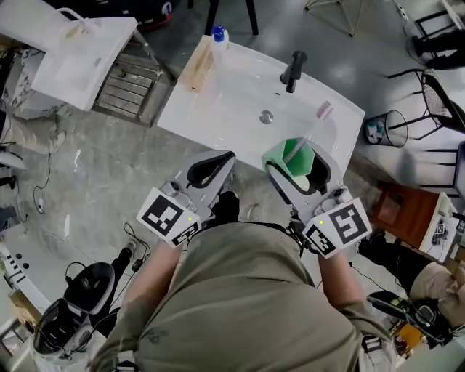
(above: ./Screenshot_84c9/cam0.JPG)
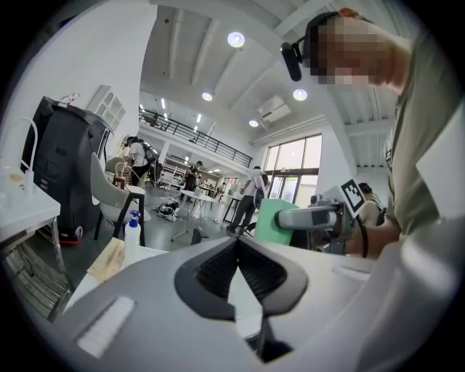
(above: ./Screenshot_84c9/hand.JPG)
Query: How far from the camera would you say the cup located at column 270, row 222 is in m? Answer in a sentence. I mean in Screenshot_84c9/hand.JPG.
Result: The cup located at column 270, row 222 sits 0.15 metres from the camera.
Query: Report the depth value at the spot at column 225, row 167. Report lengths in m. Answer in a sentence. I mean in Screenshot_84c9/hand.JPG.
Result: The spot at column 225, row 167 has a depth from the camera of 6.51 metres.
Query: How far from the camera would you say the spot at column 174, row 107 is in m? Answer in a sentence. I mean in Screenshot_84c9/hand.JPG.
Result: The spot at column 174, row 107 sits 5.20 metres from the camera.
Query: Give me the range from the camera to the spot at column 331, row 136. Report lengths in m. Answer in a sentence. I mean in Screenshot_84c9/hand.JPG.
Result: From the lens, the spot at column 331, row 136 is about 3.03 metres away.
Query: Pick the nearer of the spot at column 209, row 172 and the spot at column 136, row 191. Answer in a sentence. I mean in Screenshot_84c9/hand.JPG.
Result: Weighing the spot at column 209, row 172 against the spot at column 136, row 191 for camera distance, the nearer is the spot at column 136, row 191.
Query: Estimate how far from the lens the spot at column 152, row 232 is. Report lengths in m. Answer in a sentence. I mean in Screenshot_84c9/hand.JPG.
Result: The camera sees the spot at column 152, row 232 at a depth of 1.19 metres.
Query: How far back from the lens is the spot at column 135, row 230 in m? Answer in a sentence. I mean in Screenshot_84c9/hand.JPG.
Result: The spot at column 135, row 230 appears at a camera distance of 0.27 metres.
